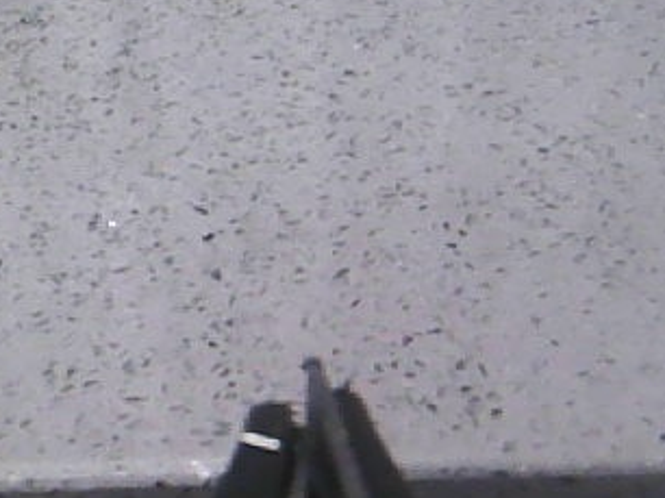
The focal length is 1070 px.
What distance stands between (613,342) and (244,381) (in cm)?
6.4

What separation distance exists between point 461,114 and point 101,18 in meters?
0.100

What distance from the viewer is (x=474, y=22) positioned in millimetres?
272

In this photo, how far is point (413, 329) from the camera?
0.190 meters

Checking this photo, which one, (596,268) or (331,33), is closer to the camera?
(596,268)

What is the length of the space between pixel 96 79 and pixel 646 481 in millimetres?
153

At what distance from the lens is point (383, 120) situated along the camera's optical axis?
239 millimetres

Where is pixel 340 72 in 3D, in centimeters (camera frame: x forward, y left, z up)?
(25.4, -0.2, 4.2)

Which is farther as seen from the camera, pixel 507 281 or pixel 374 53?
pixel 374 53

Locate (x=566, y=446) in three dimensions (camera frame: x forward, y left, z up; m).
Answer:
(0.171, -0.036, -0.031)

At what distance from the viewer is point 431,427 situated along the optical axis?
0.174 m

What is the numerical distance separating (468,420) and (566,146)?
80 millimetres

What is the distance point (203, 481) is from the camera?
0.547ft

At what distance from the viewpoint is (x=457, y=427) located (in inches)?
6.84

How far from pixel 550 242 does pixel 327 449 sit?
117 mm

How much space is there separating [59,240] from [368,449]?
0.122 metres

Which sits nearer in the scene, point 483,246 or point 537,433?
point 537,433

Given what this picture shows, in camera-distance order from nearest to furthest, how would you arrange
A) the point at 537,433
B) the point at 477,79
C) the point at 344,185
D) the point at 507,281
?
the point at 537,433 < the point at 507,281 < the point at 344,185 < the point at 477,79

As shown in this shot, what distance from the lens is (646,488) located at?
0.559 feet

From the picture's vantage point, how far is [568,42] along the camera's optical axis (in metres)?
0.264

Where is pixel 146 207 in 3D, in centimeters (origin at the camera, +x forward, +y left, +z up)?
(21.5, 3.8, 0.8)

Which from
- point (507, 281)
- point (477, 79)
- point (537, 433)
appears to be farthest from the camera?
point (477, 79)

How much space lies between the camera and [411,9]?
0.277 meters
